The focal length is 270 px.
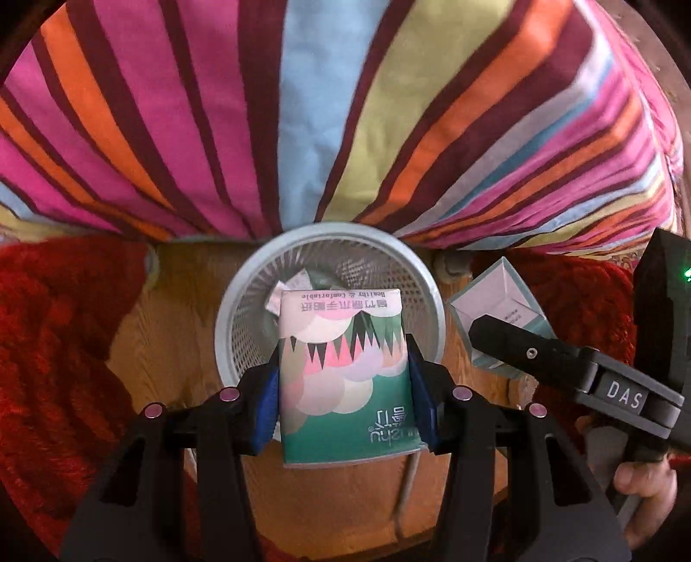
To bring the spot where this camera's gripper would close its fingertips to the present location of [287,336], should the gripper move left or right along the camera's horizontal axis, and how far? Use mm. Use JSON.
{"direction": "left", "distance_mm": 21}

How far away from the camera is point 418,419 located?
3.20 inches

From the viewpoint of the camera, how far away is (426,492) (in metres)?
0.571

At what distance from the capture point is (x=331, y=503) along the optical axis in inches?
19.32

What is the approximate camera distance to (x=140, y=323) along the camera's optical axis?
38.1 centimetres

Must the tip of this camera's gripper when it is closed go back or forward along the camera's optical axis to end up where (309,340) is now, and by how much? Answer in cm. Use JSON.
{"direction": "back", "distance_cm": 3.5}

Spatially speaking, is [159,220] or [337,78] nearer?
[337,78]

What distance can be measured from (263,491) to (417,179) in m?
0.658

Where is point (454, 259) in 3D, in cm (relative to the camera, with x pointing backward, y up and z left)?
(-50.0, 4.5, -22.0)

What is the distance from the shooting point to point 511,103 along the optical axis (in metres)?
0.082

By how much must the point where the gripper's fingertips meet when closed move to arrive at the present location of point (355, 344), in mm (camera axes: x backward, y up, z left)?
(34, 12, -4)

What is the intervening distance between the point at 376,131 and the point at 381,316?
86mm

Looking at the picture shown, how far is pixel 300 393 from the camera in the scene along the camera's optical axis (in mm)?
87

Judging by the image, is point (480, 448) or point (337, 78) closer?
point (480, 448)

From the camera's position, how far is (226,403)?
2.65 inches

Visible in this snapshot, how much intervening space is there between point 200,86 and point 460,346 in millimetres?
645

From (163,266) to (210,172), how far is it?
36.6 centimetres

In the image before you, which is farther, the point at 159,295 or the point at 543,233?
the point at 159,295

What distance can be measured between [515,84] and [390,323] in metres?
0.116

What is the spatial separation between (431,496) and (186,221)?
2.916 feet

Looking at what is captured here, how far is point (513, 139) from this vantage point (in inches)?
4.18

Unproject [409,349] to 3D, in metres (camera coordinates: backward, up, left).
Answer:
(-0.102, -0.027, -0.026)

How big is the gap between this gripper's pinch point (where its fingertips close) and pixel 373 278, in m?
0.240

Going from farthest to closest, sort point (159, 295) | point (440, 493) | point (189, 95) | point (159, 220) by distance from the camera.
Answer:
point (440, 493) → point (159, 295) → point (159, 220) → point (189, 95)

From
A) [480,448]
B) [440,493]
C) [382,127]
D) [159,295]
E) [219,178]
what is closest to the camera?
[480,448]

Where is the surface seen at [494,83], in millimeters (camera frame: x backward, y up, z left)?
(-73, 81, -61)

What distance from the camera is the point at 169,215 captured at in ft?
0.573
